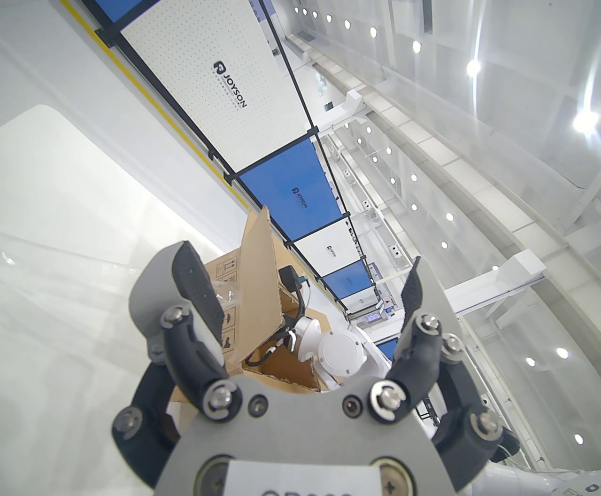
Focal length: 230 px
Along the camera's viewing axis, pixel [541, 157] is 343.4 centimeters out.
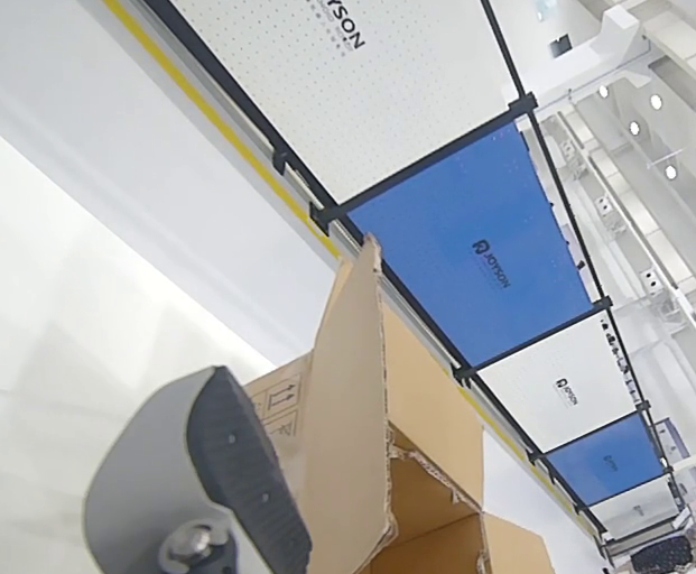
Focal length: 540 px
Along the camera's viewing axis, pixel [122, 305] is 54.4 centimeters out.
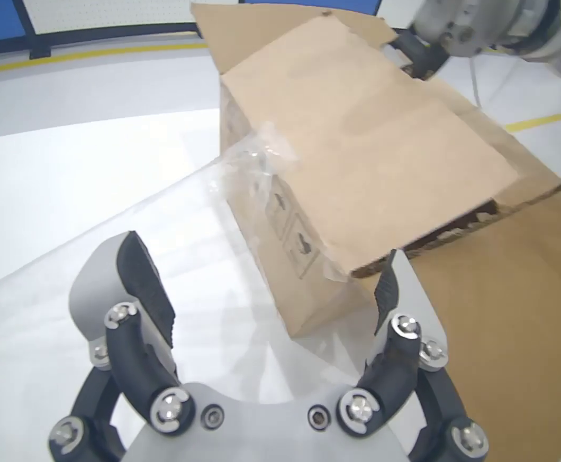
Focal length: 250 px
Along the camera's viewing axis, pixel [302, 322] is 23.5 centimeters out.
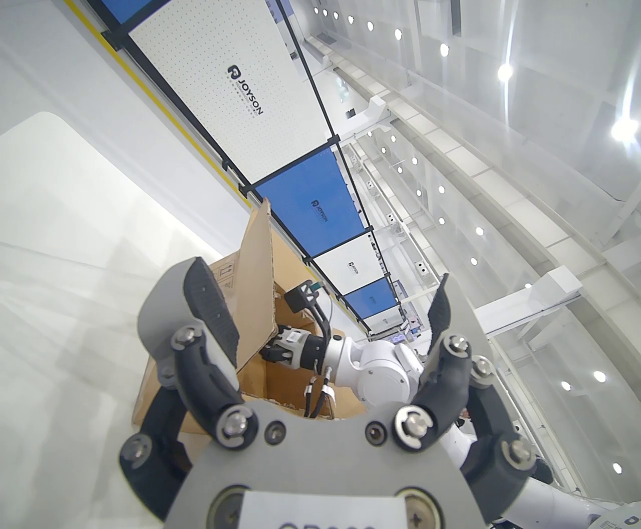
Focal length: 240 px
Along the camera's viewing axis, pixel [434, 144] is 573.6 centimeters out.
